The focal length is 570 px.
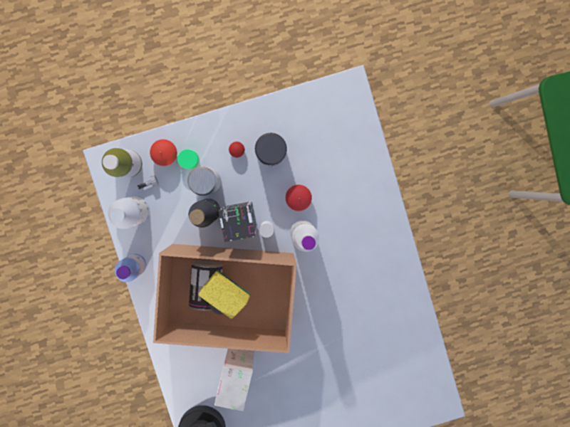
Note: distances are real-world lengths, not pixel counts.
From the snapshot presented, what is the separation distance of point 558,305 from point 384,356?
1.309 metres

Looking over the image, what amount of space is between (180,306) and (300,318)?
0.299m

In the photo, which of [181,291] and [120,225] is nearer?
[120,225]

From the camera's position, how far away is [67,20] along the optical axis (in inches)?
88.91

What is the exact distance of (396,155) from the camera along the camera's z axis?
7.636 feet

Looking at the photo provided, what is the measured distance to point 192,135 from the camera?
138.6cm

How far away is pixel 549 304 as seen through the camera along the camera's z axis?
238.5cm

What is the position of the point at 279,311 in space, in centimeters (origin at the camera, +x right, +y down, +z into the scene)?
(-1.3, 24.4, 141.7)

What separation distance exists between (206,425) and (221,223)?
49.0cm

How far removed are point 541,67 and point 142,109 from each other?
1627 millimetres

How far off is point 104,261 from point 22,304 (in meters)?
0.380

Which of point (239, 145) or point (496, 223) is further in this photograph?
point (496, 223)

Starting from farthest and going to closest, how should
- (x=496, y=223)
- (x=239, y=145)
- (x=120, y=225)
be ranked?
(x=496, y=223), (x=239, y=145), (x=120, y=225)

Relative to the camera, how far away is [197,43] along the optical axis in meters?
2.277

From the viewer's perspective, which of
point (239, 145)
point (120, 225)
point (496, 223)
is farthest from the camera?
point (496, 223)

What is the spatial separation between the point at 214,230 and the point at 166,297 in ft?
0.644

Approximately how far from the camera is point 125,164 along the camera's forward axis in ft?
4.134

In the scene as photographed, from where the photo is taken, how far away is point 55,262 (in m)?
2.320

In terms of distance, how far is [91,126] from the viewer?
2.288 metres

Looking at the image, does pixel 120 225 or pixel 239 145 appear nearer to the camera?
pixel 120 225

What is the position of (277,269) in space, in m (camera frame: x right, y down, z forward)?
(-0.019, 0.139, 1.410)

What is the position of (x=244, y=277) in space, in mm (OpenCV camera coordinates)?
(-100, 158, 1409)

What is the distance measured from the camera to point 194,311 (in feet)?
4.631
